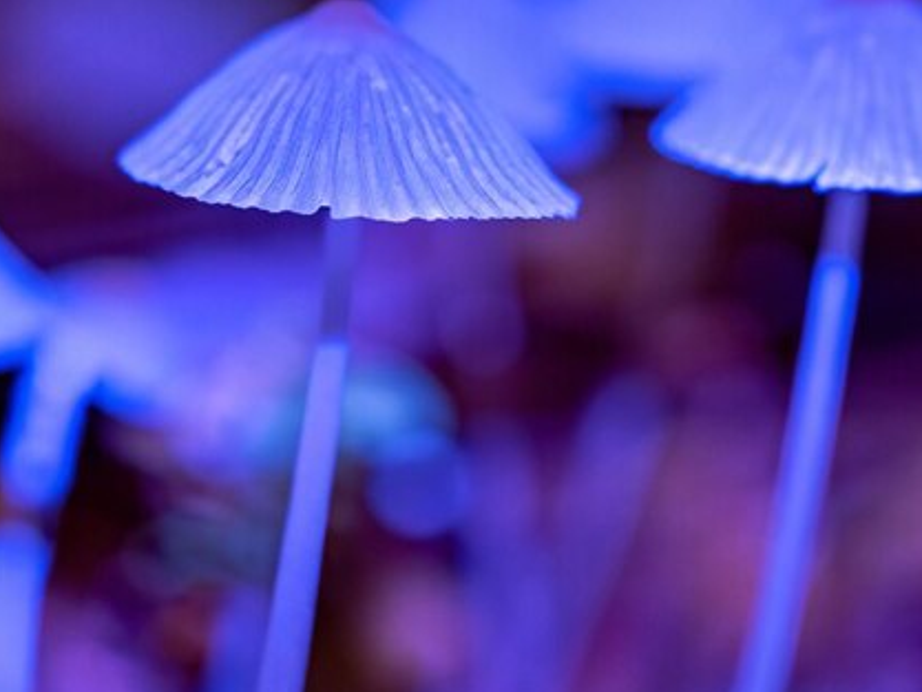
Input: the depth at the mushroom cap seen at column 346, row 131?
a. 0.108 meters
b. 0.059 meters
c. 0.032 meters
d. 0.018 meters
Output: a
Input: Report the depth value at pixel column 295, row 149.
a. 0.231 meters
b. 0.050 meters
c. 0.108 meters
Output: c
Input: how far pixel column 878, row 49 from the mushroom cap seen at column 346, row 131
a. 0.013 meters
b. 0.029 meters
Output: b
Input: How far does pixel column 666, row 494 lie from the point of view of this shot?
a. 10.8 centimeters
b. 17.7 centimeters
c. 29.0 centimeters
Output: b
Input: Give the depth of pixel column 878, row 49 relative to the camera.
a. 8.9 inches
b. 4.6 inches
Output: b
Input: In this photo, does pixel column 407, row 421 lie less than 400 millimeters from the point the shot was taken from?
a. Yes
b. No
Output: a
